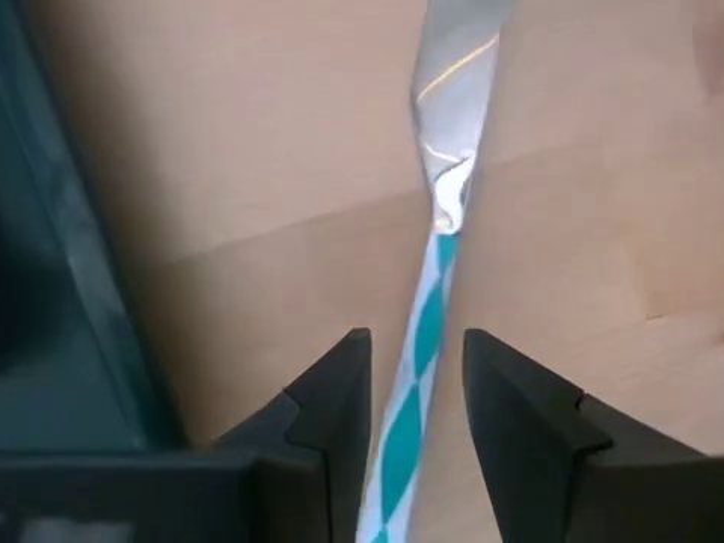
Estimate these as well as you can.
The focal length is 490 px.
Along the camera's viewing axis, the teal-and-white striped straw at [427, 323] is 12.0 centimetres out.
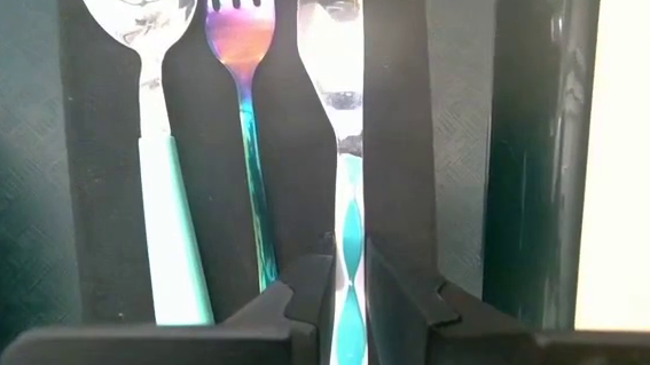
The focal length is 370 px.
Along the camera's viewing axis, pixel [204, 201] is 12.5 centimetres out.
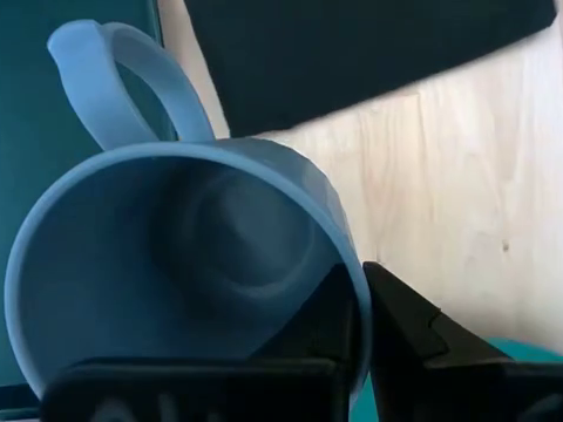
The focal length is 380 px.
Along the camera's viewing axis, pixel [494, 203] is 24.7 centimetres out.
